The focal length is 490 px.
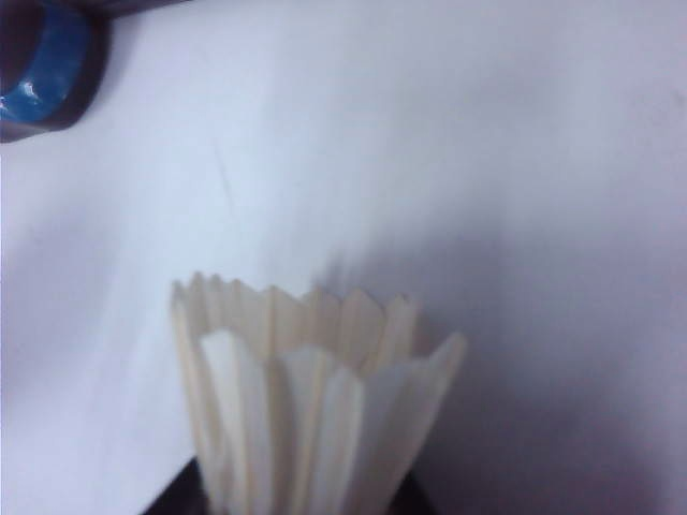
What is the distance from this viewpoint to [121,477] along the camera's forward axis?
14.6cm

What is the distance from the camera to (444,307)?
0.11m

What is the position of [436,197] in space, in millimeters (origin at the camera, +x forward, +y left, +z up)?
(121, -22, 14)

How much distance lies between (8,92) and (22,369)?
0.364ft

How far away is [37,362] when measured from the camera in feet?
0.59

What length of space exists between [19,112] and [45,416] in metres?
0.12

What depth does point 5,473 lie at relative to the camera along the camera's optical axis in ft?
0.57

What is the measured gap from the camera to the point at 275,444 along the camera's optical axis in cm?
6.8

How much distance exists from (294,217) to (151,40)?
0.380ft

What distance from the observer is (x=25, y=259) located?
20.3 cm

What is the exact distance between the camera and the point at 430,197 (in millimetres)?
122

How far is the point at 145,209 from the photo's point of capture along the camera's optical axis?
0.17m

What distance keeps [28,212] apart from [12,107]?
44mm

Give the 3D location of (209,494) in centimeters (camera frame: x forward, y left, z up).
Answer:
(6.8, 1.9, -3.3)

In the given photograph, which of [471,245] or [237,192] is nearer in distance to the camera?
[471,245]

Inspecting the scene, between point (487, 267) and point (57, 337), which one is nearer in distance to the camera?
point (487, 267)

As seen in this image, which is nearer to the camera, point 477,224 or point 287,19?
point 477,224

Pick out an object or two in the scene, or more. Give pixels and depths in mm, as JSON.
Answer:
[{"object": "feather skirt", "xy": [310, 409], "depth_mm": 69}]
